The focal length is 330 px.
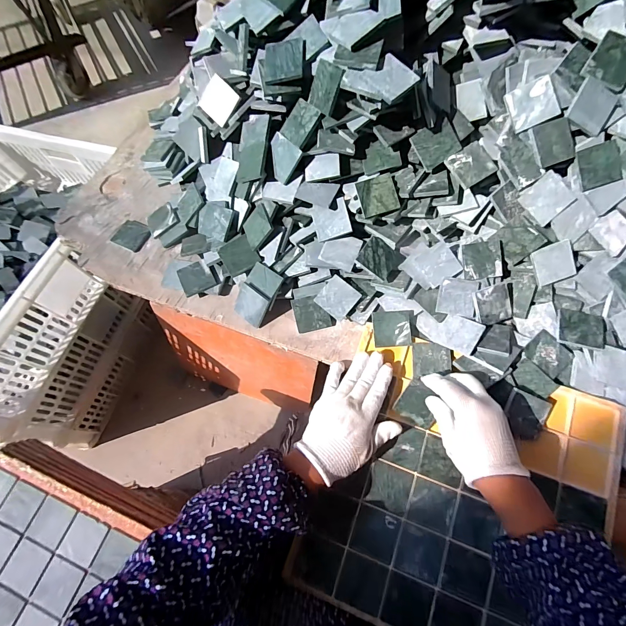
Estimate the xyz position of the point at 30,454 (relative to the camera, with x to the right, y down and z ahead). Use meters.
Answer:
(-0.408, 0.203, 0.475)

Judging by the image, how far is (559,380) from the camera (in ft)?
1.388

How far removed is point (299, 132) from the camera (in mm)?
434

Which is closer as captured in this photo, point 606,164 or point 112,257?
point 606,164

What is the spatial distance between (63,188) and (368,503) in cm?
94.5

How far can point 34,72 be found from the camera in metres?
1.338

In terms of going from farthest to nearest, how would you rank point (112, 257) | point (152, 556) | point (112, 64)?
point (112, 64) → point (112, 257) → point (152, 556)

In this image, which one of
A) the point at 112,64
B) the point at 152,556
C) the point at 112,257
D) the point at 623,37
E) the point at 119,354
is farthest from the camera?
the point at 112,64

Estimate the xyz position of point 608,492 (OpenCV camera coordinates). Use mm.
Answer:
(338, 205, 383)

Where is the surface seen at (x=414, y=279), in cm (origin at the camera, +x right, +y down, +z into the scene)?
(14.2, -4.7, 46.5)

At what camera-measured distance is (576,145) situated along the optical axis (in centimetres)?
42.8

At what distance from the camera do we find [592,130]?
0.413 metres

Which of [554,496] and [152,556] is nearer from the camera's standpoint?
[152,556]

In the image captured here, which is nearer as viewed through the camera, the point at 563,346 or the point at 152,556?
the point at 152,556

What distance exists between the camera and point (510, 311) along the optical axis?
45.1 cm

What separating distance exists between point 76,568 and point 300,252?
494mm

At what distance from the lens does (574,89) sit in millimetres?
404

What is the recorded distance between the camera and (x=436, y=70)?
40.3cm

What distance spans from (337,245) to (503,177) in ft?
0.755

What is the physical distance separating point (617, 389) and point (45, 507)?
0.748 meters

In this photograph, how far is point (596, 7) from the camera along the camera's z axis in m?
0.390

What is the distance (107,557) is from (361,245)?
51.9 cm

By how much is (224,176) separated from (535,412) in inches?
20.63
